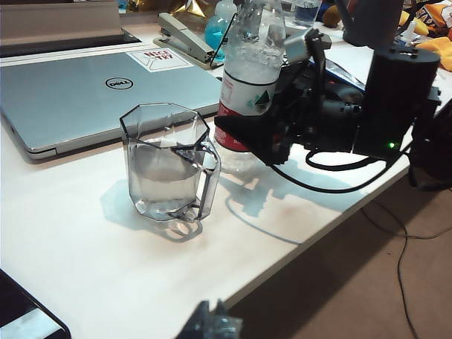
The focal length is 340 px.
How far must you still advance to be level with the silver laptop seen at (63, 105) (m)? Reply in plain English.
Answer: The forward offset of the silver laptop seen at (63, 105) from the gripper's fingertips along the tool axis is 0.378m.
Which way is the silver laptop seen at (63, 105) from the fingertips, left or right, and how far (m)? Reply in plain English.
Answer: With respect to the gripper tips, the lateral displacement of the silver laptop seen at (63, 105) is 0.236m to the left.
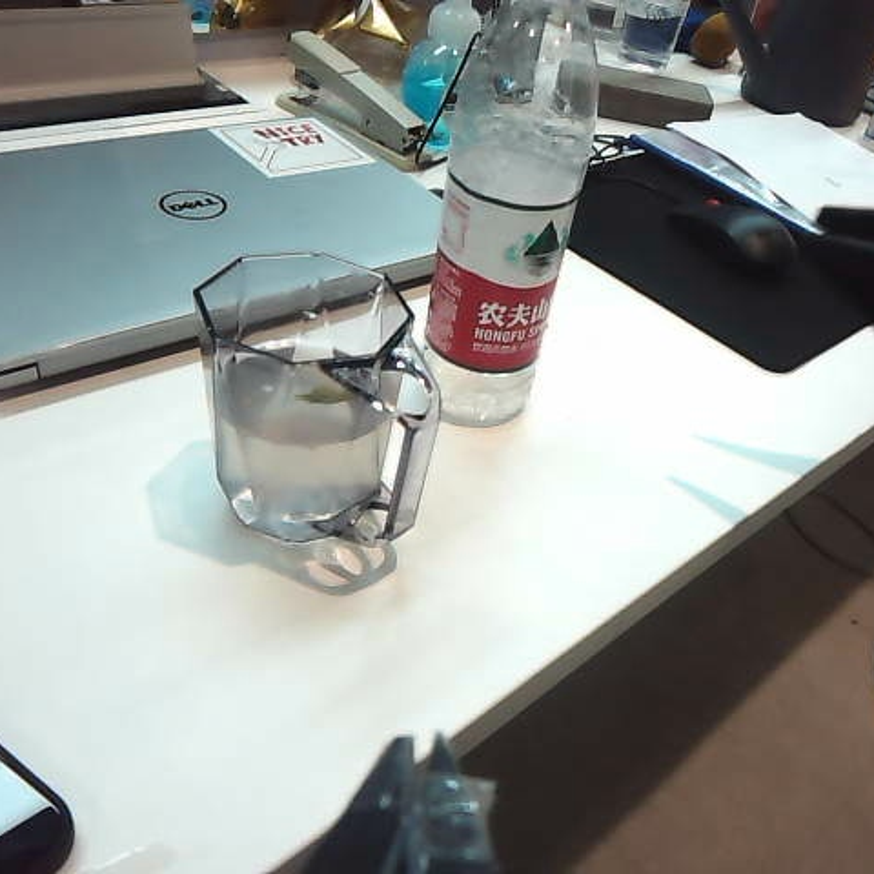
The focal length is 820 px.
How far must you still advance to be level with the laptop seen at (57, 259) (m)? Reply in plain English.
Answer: The forward offset of the laptop seen at (57, 259) from the gripper's fingertips along the tool axis is 0.378m.
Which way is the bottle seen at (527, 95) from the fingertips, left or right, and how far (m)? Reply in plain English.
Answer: With respect to the gripper tips, the lateral displacement of the bottle seen at (527, 95) is 0.017m to the right.
